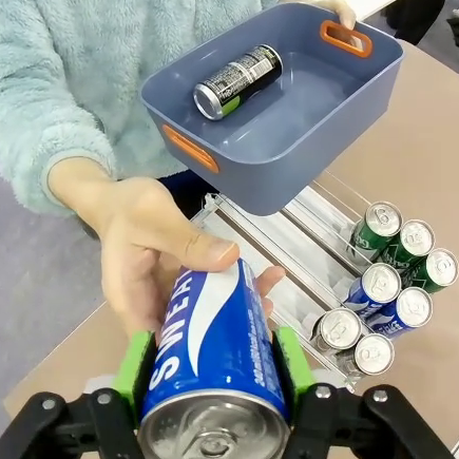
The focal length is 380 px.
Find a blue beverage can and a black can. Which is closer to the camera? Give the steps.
Blue beverage can: at (215, 413), depth ≈ 10.0 cm
Black can: at (250, 73), depth ≈ 44.2 cm
Comparison: 10.0 < 44.2
Closer to the camera: blue beverage can
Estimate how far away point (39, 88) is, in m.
0.360
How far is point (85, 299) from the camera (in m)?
1.548
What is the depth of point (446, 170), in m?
0.649
